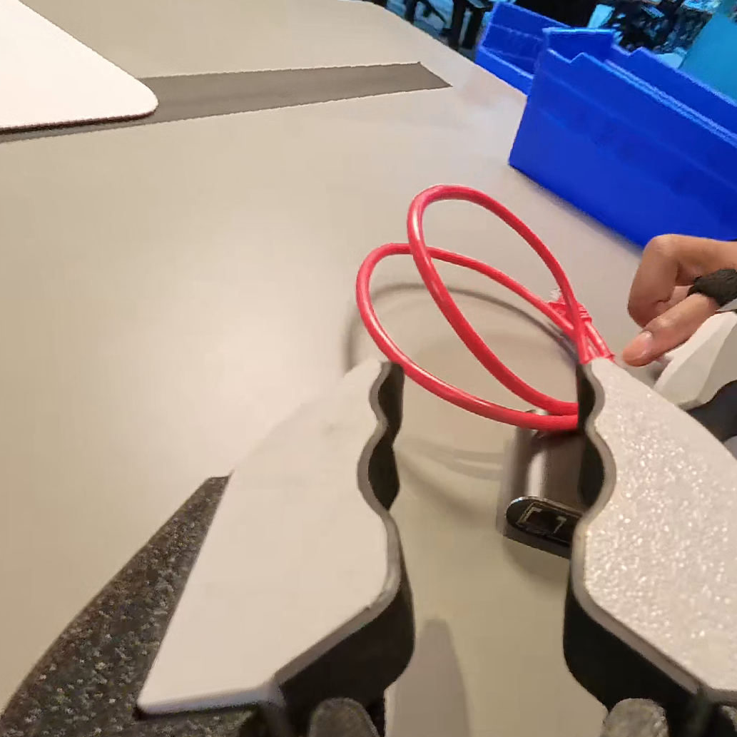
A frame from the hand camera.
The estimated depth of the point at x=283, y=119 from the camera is 0.42 meters.
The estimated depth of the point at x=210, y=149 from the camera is 0.36 meters.
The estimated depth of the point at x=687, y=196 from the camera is 0.41 meters.
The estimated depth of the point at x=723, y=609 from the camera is 0.06 meters.
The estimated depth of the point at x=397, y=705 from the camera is 0.16 meters.
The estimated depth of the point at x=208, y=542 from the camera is 0.08 meters.
